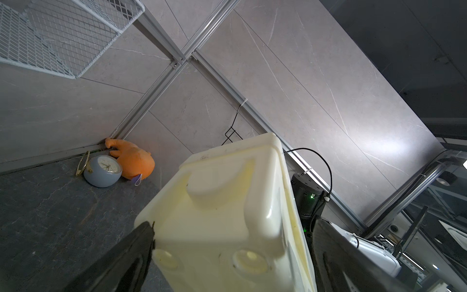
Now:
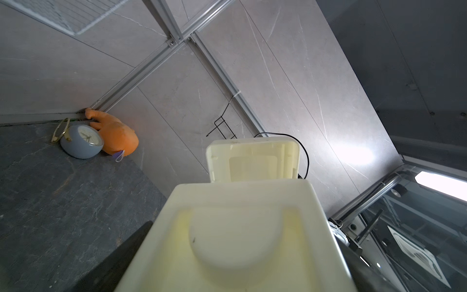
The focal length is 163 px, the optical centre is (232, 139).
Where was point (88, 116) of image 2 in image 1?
[108, 145]
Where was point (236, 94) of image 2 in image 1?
[243, 102]
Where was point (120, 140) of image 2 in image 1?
[137, 164]
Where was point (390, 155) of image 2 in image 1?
[427, 142]
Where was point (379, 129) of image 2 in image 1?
[408, 114]
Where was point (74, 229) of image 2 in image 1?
[99, 258]
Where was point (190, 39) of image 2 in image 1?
[192, 57]
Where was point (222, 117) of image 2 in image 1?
[232, 127]
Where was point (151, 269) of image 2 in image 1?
moved
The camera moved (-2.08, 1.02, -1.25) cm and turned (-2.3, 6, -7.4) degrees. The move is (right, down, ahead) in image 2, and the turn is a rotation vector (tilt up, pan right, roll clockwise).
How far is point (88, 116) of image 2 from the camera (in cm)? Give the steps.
In image 1: (108, 145)
Lens distortion: small
Without the rotation = (108, 145) rotated by (2.3, -6, 7.4) degrees = (79, 120)
Parallax in x = 79 - 88 = -9 px, too small to triangulate
Depth ≈ 56.9 cm
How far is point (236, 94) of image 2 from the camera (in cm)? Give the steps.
In image 1: (243, 102)
Lens distortion: small
Without the rotation = (243, 102) rotated by (2.3, -6, 7.4) degrees = (231, 96)
Parallax in x = 231 - 236 = -5 px, too small to triangulate
Depth ≈ 65.7 cm
